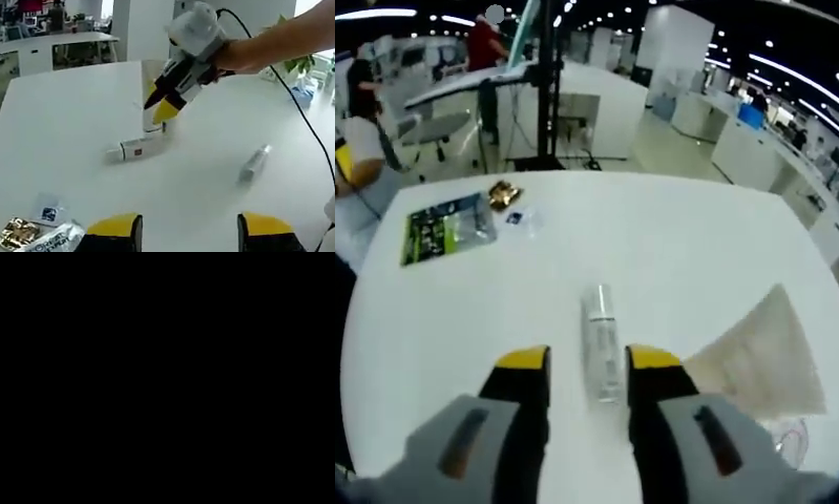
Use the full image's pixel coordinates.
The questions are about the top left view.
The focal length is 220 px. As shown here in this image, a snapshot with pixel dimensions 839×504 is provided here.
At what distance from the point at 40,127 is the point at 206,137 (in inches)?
16.96

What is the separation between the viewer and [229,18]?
107.39 inches

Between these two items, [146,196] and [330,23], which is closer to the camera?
[330,23]

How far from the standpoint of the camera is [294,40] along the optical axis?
0.867 ft

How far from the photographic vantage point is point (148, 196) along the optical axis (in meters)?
0.342

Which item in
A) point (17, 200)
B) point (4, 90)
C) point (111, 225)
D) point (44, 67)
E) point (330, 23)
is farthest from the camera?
point (4, 90)

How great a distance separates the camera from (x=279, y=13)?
7.049 feet

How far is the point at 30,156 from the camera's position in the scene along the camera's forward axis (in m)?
0.391

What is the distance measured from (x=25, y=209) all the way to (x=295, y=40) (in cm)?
50.1

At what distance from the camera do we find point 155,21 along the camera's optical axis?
8.764ft

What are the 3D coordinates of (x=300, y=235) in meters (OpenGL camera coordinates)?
(0.207, -0.178, -0.263)

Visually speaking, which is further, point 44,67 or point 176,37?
point 44,67

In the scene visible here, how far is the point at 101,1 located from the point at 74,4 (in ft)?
2.865

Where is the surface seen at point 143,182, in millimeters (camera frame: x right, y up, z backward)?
(-44, -100, -369)

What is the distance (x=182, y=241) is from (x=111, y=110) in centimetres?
43.9

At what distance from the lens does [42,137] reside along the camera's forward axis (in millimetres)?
459

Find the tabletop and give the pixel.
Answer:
(75, 124)

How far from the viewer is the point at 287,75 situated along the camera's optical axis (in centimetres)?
102.3
